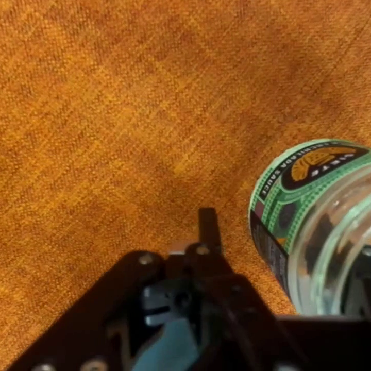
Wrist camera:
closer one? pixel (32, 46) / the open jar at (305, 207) The open jar at (305, 207), it seems.
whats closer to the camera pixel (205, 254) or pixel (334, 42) Pixel (205, 254), it seems.
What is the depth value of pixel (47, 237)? 21.5 cm or so.
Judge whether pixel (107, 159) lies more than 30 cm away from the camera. No
